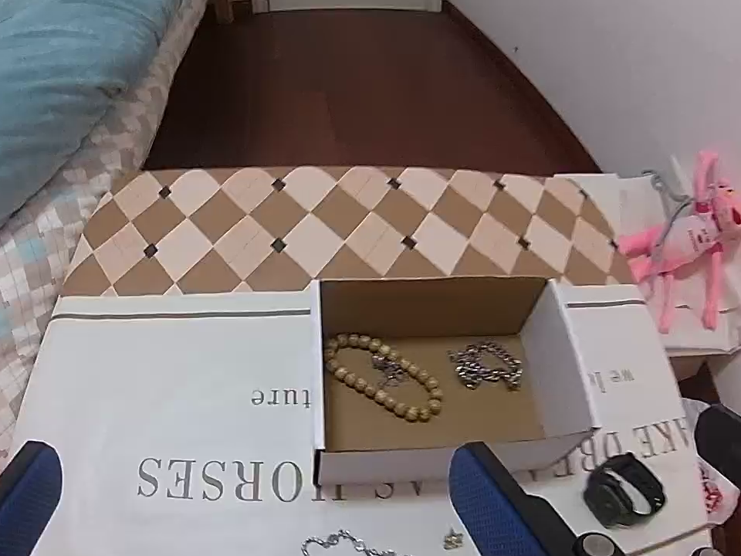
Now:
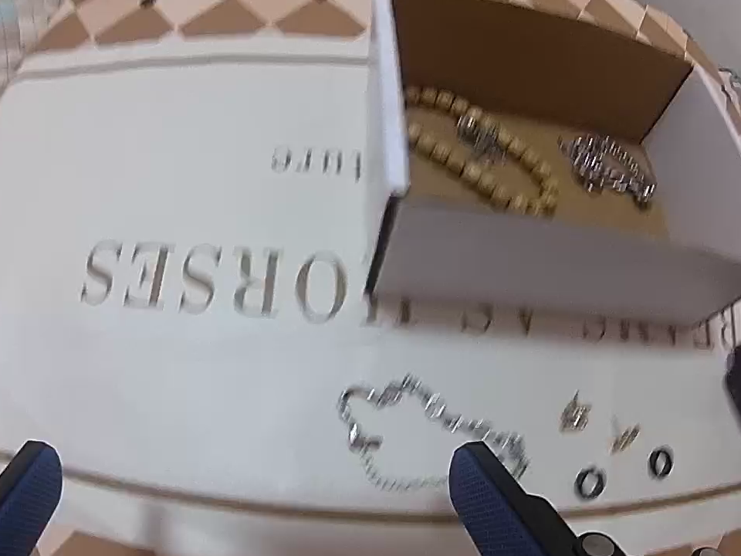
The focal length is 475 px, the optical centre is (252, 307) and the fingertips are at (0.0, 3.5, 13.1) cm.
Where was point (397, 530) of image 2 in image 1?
out of view
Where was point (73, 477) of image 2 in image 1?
out of view
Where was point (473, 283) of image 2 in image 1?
[379, 474]
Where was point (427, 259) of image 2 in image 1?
[343, 470]
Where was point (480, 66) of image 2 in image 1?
[386, 318]
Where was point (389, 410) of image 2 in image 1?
[332, 548]
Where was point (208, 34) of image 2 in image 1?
[200, 291]
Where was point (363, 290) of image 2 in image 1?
[312, 482]
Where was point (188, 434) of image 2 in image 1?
out of view
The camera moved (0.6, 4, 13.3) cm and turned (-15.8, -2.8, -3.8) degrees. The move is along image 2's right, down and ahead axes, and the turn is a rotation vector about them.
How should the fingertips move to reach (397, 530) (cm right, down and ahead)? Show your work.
Match in image 1: out of view, so can't triangulate
Estimated depth: about 15.3 cm
Right of the camera: about 5.3 cm
Down from the camera: about 8.1 cm
From the fingertips = (right, down, depth) - fingertips = (5.3, 8.1, 15.3) - (0.0, 3.5, 13.1) = (5.3, 4.6, 2.2) cm
Between the fingers? no
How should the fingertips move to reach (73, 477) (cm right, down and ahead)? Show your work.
Match in image 1: out of view, so can't triangulate
Estimated depth: about 17.1 cm
Right of the camera: about -7.1 cm
Down from the camera: about 6.8 cm
From the fingertips = (right, down, depth) - fingertips = (-7.1, 6.8, 17.1) - (0.0, 3.5, 13.1) = (-7.1, 3.3, 4.0) cm
Between the fingers? no
